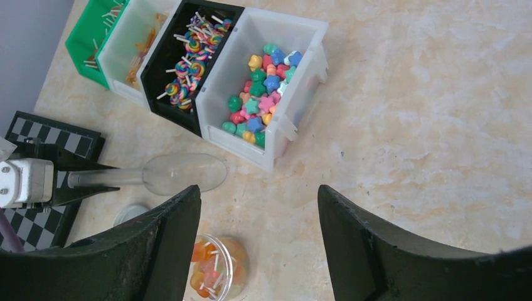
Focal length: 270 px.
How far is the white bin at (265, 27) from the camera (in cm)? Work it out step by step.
Real size ≈ 18.5 cm
Edge pixels: (229, 150), (298, 17)
Size in the image = √((298 − 229)² + (150 − 17)²) = 150 px
Depth = focal length × real size / size in the image = 270 × 18.5 / 150 = 33.3 cm
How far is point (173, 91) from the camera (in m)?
0.422
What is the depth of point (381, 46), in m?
0.354
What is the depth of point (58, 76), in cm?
63.9
